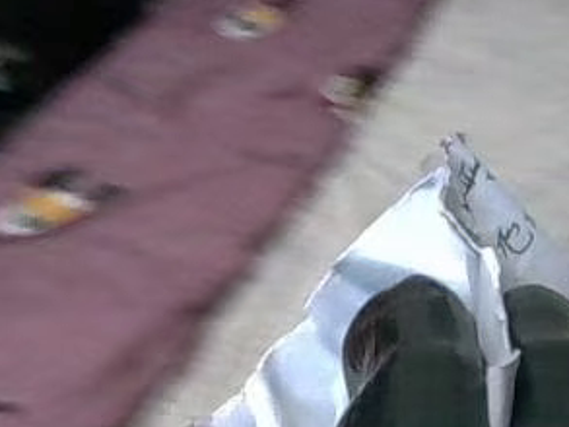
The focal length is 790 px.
Question: Which object lies further away from the lens, point <107, 187> or point <447, 30>?
Answer: point <447, 30>

Question: distance from camera to point <272, 377>?
Answer: 11.3 cm

Question: Estimate the distance between the camera and point <239, 12>.
Answer: 114.3 cm

Question: Find the distance between point <214, 148> and point <239, 12>.
Answer: 34.8 cm

Question: Camera-to-point <214, 148> range?
Answer: 86.5 cm

Question: Please tell me the depth of point <554, 59> as seen from the camera.
Answer: 92.2 cm

Question: Estimate the real-world distance between point <173, 173> and point <447, 30>.
Answer: 43.6 cm

Question: Camera-to-point <173, 173> range?
Answer: 84.2 cm

